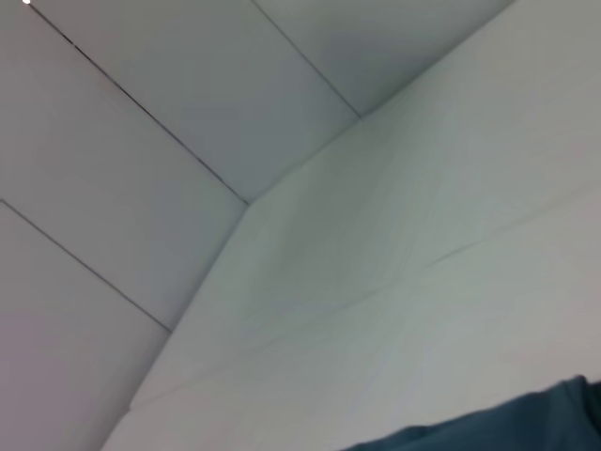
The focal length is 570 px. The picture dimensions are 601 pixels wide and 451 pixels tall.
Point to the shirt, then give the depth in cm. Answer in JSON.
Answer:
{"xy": [535, 417], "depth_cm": 31.6}

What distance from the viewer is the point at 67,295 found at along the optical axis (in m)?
1.05

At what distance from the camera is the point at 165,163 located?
4.272ft

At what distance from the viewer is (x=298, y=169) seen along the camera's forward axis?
4.207 ft

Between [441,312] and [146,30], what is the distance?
0.96 metres

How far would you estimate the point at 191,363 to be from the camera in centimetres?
90.3

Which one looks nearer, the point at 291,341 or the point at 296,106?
the point at 291,341

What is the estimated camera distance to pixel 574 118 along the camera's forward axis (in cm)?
54.7

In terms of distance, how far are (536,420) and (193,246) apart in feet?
3.37

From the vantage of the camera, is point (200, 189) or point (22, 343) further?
point (200, 189)

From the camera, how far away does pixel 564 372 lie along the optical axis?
13.71 inches

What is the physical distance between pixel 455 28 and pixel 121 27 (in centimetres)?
67.8

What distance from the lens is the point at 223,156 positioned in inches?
52.74

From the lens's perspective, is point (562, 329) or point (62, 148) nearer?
point (562, 329)

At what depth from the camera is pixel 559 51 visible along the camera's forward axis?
2.236ft

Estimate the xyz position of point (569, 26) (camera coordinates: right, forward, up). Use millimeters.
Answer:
(326, 710, 249)

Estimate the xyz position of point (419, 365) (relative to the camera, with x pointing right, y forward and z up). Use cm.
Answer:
(9.1, 45.8, -11.0)

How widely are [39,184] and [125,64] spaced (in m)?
0.34
